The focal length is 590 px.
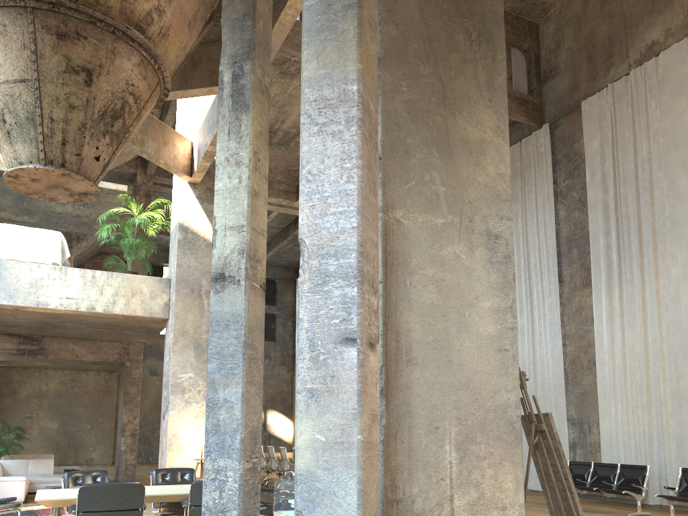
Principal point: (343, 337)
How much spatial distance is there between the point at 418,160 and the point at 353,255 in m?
1.50

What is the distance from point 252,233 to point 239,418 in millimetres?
1420

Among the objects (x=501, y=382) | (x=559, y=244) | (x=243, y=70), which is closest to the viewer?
(x=501, y=382)

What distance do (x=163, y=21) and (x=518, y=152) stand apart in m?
11.4

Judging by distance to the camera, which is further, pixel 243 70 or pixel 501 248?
pixel 243 70

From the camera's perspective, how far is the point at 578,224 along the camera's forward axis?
43.4 ft

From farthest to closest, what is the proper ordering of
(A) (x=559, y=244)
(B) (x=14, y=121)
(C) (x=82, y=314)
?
1. (A) (x=559, y=244)
2. (C) (x=82, y=314)
3. (B) (x=14, y=121)

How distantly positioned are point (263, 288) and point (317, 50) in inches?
81.5

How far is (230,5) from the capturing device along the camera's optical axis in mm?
4884

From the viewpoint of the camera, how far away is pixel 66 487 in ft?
24.2

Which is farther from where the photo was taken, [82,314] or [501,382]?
[82,314]

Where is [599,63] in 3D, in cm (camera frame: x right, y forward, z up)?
(564, 1302, 605)

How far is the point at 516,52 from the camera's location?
14.9 m

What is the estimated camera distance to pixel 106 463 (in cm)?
2416

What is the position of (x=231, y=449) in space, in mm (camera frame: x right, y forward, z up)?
(-815, 4275, -806)

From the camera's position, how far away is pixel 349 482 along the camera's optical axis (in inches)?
103

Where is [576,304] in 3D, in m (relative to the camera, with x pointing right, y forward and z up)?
(5.16, 13.13, 0.75)

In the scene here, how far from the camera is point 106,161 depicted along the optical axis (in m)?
5.62

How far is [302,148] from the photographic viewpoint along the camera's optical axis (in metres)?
2.94

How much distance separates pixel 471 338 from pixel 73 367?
74.7ft

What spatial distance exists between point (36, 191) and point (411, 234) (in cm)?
391

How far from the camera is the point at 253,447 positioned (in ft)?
14.5

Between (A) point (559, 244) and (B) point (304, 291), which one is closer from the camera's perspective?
(B) point (304, 291)
